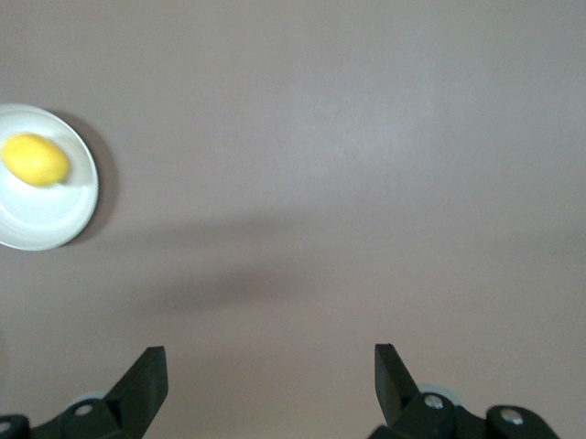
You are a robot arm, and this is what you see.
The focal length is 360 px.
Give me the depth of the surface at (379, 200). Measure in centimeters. 51.3 centimeters
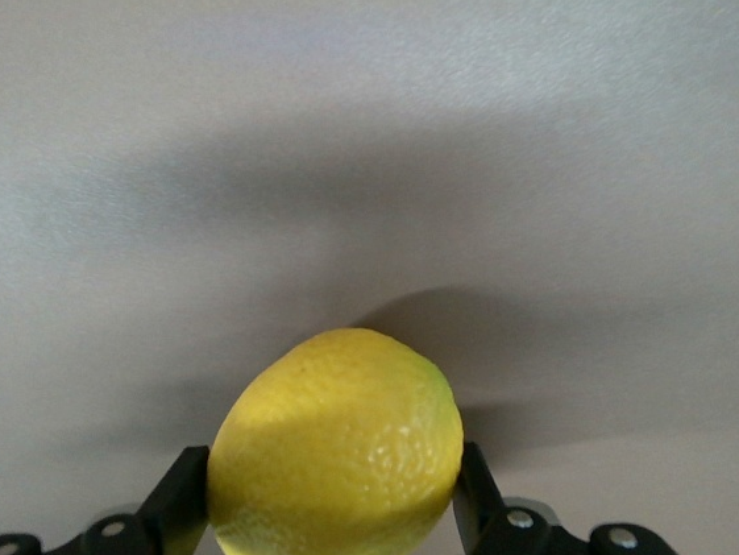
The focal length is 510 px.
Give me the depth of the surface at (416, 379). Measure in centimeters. 13.3 centimeters
